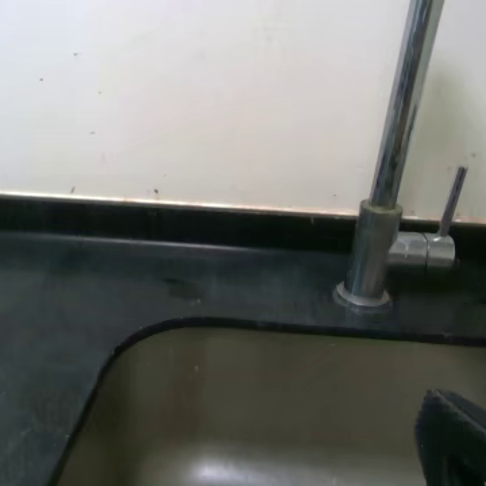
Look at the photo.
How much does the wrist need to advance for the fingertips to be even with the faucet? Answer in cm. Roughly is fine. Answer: 29 centimeters.
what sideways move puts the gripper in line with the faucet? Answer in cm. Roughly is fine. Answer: Right: 16 centimeters.
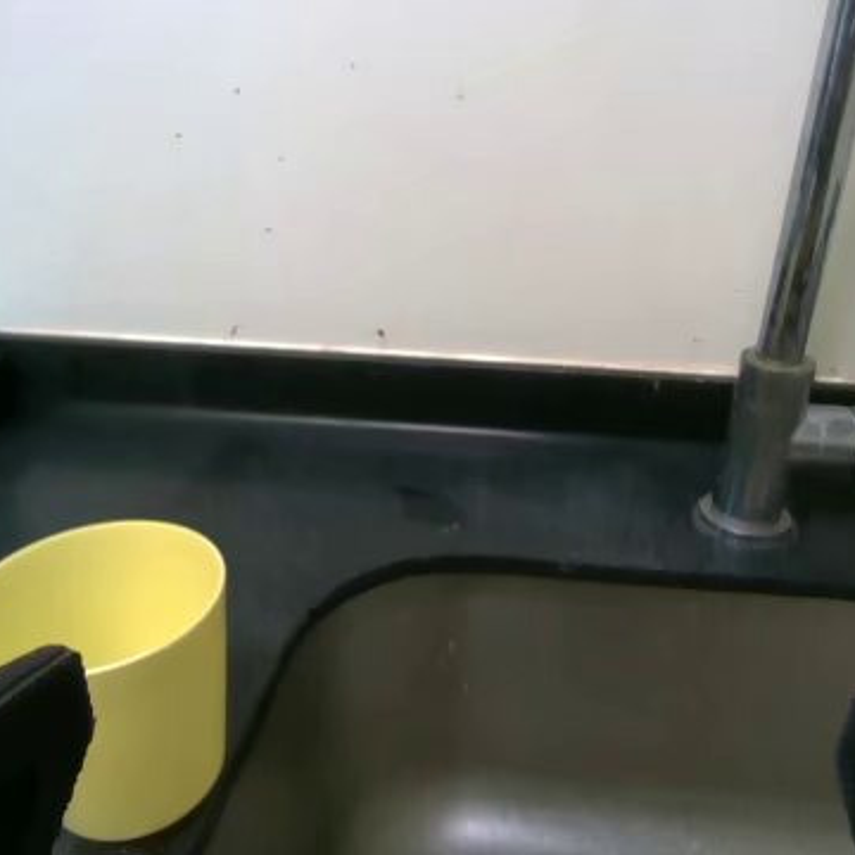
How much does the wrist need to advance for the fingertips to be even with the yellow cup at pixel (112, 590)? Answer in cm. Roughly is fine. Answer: 14 centimeters.
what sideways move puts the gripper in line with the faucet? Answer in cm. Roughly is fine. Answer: Right: 16 centimeters.
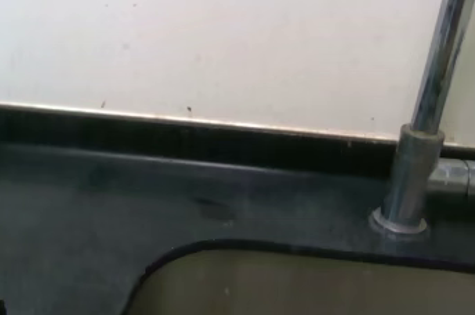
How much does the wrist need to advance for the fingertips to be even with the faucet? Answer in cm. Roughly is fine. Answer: 29 centimeters.
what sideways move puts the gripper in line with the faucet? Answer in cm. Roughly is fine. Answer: Right: 17 centimeters.
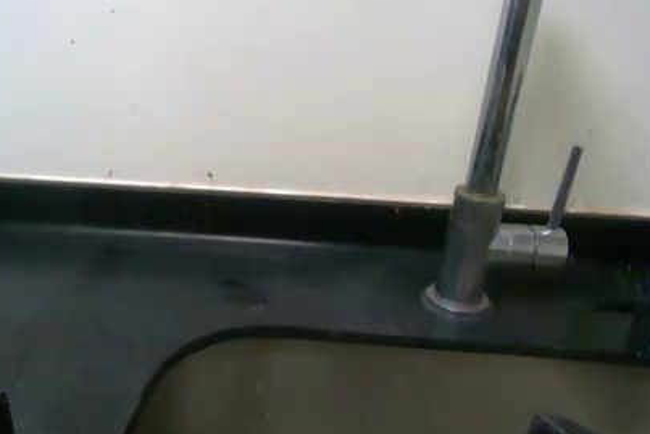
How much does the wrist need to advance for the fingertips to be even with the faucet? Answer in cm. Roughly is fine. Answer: 29 centimeters.
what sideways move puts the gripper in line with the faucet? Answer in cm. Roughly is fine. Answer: Right: 16 centimeters.
